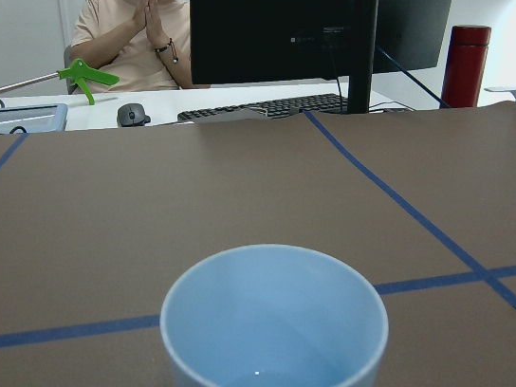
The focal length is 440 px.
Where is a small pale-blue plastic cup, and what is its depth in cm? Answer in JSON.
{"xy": [260, 315], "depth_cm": 19.3}
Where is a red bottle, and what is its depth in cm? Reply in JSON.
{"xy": [469, 43], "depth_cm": 75.4}
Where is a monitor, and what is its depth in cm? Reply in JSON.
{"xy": [275, 16], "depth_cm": 72.8}
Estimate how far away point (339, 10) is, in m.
0.762
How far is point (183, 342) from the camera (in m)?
0.160
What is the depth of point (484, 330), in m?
0.256
